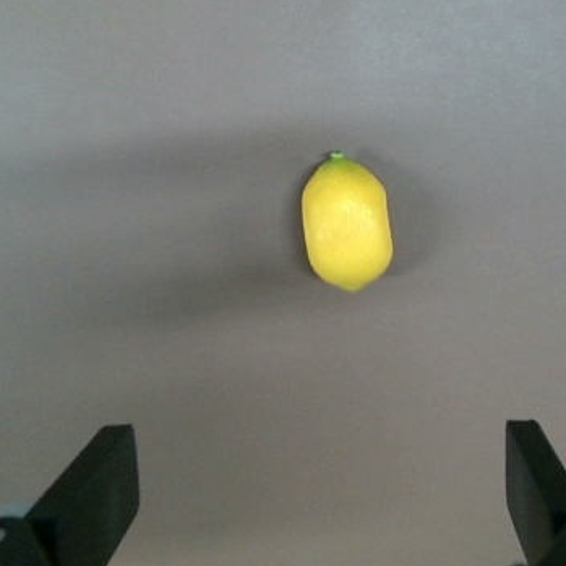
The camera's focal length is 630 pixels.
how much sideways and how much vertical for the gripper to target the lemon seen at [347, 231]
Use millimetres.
Right 3 millimeters, up 13 millimeters
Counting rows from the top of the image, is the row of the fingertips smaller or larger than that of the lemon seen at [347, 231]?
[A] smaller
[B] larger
B
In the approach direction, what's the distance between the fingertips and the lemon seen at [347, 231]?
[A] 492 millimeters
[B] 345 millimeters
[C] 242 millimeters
C
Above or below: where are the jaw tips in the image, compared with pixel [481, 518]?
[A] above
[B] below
A
